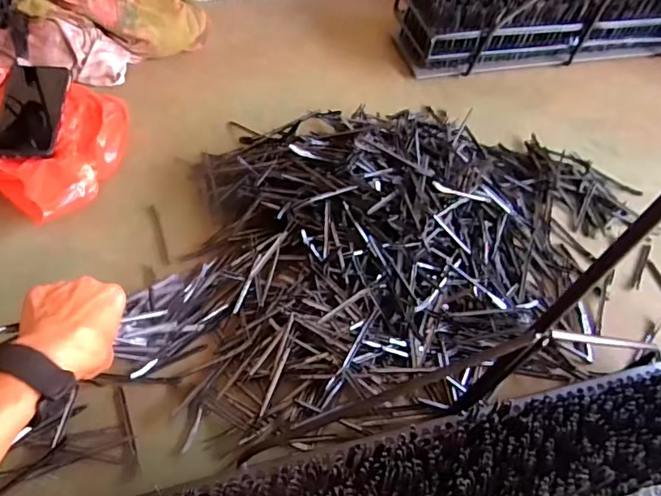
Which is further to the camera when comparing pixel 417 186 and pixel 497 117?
pixel 497 117

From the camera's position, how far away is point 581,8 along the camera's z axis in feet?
2.905

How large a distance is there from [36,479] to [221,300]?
0.826 ft

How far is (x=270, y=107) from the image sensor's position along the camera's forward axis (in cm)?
80.8

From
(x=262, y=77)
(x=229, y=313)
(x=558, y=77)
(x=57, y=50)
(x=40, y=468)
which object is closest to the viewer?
(x=40, y=468)

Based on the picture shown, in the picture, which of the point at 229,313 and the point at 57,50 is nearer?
the point at 229,313

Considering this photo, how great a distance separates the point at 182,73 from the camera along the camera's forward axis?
81.6 centimetres

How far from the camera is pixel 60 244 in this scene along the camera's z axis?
0.616 metres

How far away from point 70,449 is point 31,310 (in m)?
0.169

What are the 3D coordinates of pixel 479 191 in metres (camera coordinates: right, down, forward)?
(0.190, -0.072, 0.682)

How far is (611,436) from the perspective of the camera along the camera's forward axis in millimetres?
439

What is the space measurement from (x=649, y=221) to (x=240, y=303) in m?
0.408

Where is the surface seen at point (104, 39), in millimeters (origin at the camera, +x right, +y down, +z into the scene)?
(-345, -316, 761)

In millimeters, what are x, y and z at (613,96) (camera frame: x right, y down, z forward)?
(468, -251, 903)

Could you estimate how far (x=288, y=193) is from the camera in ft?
1.971

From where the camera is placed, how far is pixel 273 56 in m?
0.875

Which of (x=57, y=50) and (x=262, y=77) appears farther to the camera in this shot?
(x=262, y=77)

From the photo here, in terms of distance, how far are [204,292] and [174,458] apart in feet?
0.615

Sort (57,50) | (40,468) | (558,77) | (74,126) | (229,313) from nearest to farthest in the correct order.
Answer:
(40,468) → (229,313) → (74,126) → (57,50) → (558,77)

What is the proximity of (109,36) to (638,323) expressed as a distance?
854 millimetres

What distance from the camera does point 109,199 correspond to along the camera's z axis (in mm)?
655

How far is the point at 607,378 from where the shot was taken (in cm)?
52.9

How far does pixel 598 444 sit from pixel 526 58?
0.711 m
